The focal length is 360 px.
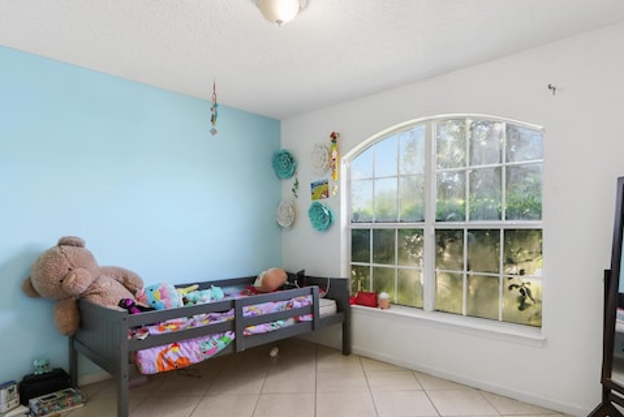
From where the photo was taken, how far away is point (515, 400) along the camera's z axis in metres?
2.24

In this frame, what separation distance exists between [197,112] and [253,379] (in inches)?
92.9

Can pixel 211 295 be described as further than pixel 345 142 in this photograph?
No

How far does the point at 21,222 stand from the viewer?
104 inches

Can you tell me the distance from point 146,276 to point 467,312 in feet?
8.58

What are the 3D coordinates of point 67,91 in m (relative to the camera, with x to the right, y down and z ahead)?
(-1.72, -0.82, 2.87)

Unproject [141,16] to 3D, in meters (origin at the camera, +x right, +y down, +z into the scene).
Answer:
(-0.92, -1.04, 2.18)

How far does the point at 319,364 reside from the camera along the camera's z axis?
10.1ft

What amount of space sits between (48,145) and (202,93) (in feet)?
3.91

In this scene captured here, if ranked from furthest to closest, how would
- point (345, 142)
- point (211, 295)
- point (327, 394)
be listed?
point (345, 142) → point (211, 295) → point (327, 394)

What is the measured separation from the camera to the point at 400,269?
10.4 feet

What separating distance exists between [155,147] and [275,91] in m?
1.11

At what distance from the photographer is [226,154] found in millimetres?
3660

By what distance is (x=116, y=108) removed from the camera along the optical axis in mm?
3074

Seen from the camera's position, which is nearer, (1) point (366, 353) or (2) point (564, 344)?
(2) point (564, 344)

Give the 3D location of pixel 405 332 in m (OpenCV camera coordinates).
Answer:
(0.79, 1.05, 2.91)

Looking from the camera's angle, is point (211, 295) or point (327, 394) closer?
point (327, 394)

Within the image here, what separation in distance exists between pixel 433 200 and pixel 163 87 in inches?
96.2

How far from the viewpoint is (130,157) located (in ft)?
10.3

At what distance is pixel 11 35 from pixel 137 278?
170 centimetres

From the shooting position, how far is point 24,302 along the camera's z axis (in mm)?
2656

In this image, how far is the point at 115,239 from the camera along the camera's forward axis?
9.85 ft

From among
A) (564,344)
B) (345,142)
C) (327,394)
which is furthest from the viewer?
(345,142)
